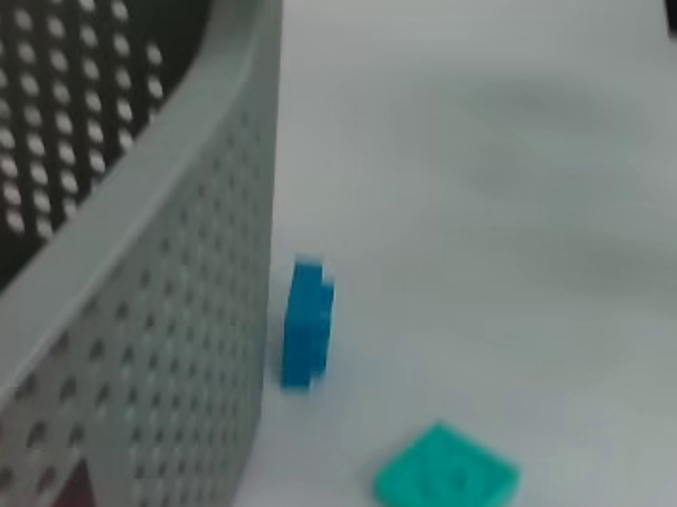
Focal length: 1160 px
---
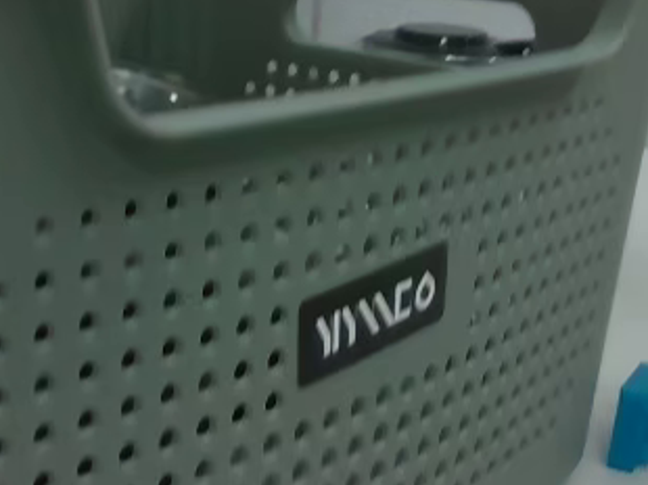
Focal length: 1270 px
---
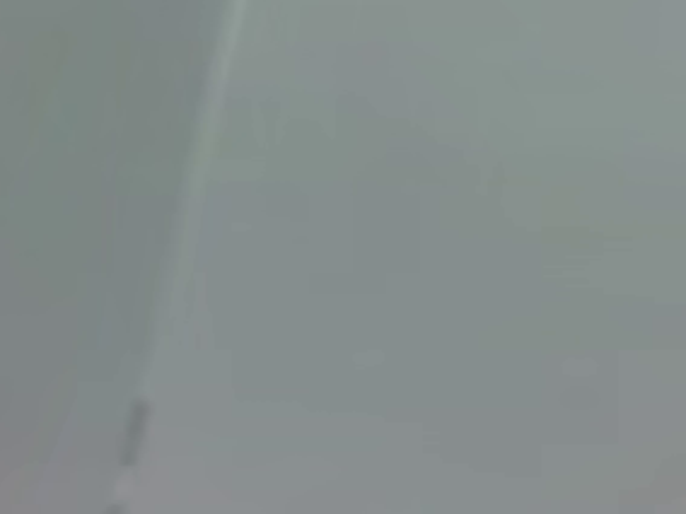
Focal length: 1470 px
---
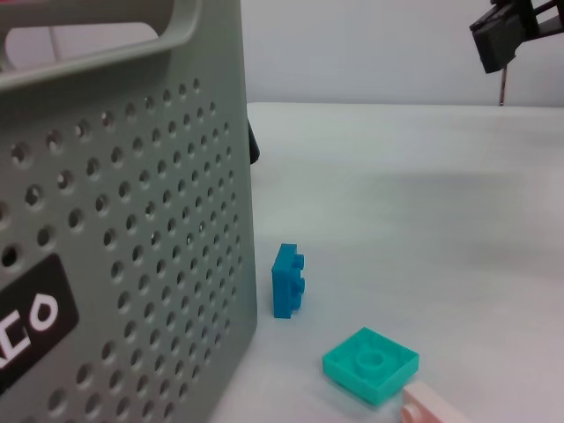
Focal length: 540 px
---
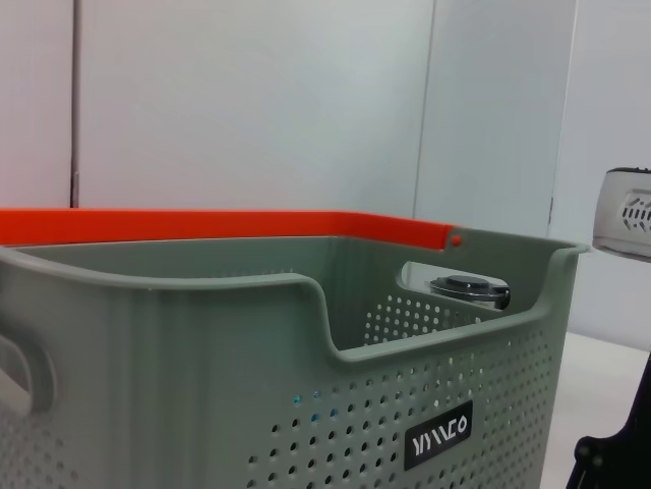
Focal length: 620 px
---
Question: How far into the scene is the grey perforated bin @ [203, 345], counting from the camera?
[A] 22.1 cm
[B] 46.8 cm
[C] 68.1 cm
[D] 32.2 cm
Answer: A

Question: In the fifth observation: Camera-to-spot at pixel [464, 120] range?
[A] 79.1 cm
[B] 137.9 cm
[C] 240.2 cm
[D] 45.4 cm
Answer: A

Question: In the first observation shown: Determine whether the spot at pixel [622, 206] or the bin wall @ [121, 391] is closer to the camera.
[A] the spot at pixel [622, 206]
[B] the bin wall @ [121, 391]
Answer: B

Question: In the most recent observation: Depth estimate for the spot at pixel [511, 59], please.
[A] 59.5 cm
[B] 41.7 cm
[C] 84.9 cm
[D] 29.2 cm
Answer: C

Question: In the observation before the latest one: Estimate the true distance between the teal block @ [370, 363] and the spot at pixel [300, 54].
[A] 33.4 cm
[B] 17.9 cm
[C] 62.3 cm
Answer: C

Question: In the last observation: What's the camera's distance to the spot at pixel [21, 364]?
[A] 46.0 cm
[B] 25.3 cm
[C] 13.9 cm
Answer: B

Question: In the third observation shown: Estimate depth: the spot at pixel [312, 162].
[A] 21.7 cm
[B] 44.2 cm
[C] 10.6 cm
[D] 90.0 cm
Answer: D

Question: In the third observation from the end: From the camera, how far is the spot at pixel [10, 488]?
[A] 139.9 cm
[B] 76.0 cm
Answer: B

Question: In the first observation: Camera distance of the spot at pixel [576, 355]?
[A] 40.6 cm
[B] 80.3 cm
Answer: A

